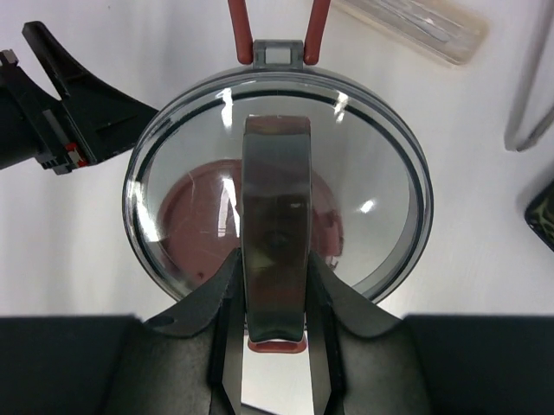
**Question:** How much extra distance from the camera does pixel (90, 67) have compared with pixel (308, 258)?
A) 19 cm
B) 34 cm
**Answer:** B) 34 cm

**Question:** in the picture how much farther away pixel (539, 145) is than pixel (306, 325)
A) 11 cm
B) 23 cm
C) 49 cm
D) 5 cm
**Answer:** B) 23 cm

**Question:** depth of pixel (467, 147)
A) 73 cm
B) 37 cm
**Answer:** B) 37 cm

**Question:** Camera distance of pixel (63, 138)?
A) 104 cm
B) 52 cm
C) 26 cm
**Answer:** C) 26 cm

**Question:** the depth at pixel (99, 41)?
A) 111 cm
B) 71 cm
C) 29 cm
D) 45 cm
**Answer:** D) 45 cm

**Question:** Measure pixel (306, 325) to pixel (99, 41), straight line.
A) 73 cm
B) 50 cm
**Answer:** B) 50 cm

